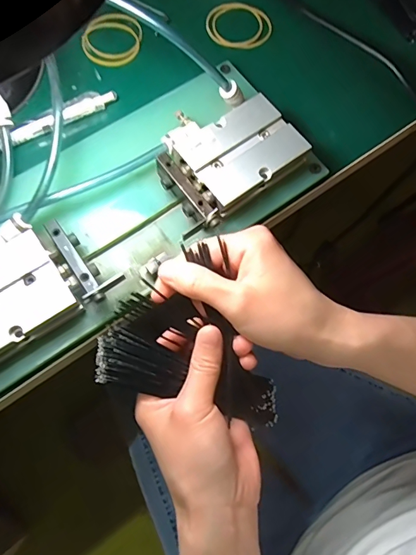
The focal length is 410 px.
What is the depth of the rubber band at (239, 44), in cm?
33.3
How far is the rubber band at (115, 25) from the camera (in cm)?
32.5
